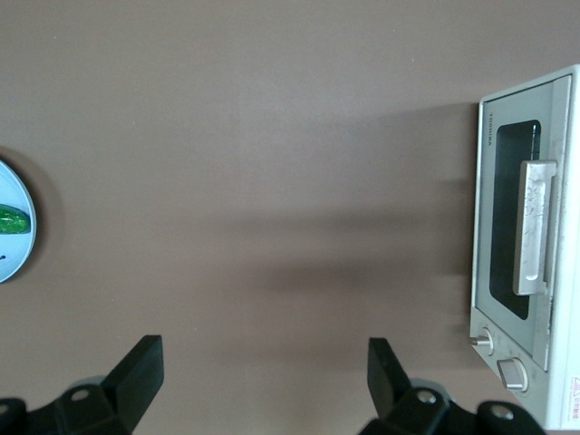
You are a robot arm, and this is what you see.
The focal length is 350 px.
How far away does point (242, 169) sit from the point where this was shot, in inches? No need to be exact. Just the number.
21

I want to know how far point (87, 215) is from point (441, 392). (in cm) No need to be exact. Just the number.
59

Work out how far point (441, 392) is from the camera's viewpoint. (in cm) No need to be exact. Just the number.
10

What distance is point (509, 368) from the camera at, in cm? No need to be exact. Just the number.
41

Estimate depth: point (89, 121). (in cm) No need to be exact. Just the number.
53

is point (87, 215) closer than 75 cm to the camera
Yes.

